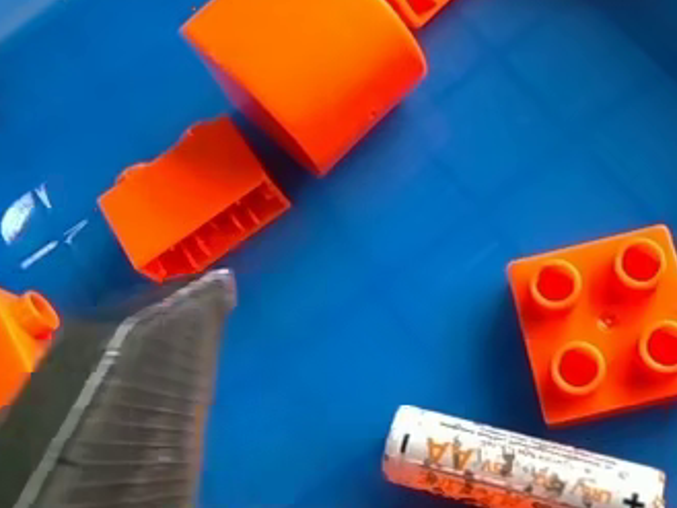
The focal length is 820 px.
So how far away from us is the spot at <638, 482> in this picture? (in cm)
12.8 cm from the camera.
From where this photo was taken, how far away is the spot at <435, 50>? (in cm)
Its depth is about 18.2 cm.
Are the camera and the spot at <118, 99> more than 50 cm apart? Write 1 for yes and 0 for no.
0
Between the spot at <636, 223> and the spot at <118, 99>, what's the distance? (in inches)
The distance is about 4.7 in.
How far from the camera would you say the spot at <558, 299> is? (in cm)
Roughly 14.4 cm from the viewpoint.
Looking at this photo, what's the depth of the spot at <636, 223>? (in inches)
6.2 in.
